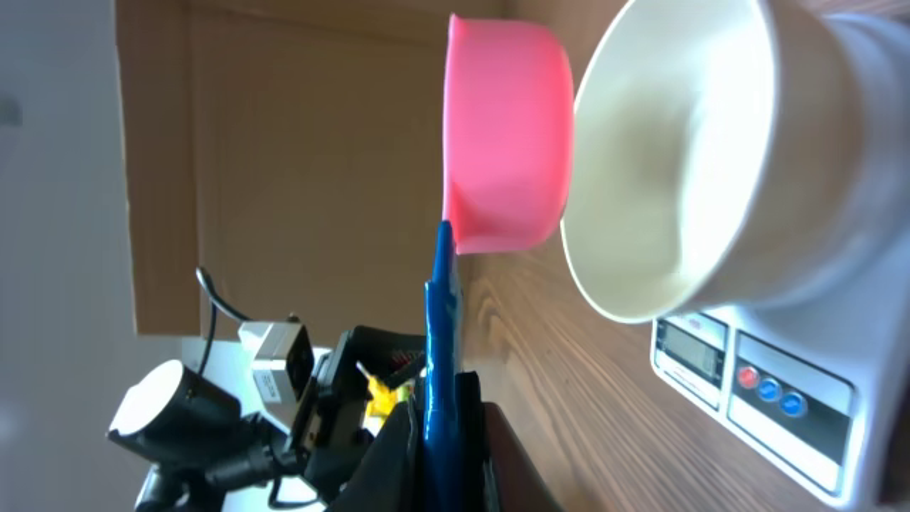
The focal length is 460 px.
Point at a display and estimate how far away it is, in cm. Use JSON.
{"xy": [680, 343], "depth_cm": 30.4}
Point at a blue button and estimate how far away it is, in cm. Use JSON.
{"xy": [769, 388], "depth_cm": 23.3}
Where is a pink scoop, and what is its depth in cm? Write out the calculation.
Position in the image: (506, 113)
Opposite edges: (444, 134), (572, 134)
Apparent span = 572 - 444 = 128 px
Actual span ~ 3.4 cm
Depth = focal length * actual span / apparent span = 460 * 3.4 / 128 = 12.2 cm
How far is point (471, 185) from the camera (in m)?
0.124
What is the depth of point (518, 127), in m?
0.121
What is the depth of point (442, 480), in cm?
7.2
